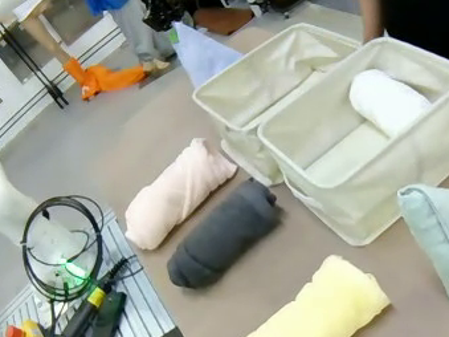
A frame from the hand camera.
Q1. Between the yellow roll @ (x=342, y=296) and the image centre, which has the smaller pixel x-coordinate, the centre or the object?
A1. The centre

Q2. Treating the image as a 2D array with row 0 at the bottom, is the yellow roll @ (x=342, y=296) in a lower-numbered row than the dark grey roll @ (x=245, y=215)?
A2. Yes

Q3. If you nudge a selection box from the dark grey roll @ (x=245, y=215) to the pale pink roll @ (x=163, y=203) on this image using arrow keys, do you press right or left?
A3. Left

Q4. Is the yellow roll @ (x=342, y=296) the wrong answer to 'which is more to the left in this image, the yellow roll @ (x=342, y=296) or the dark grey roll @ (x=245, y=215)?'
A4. Yes

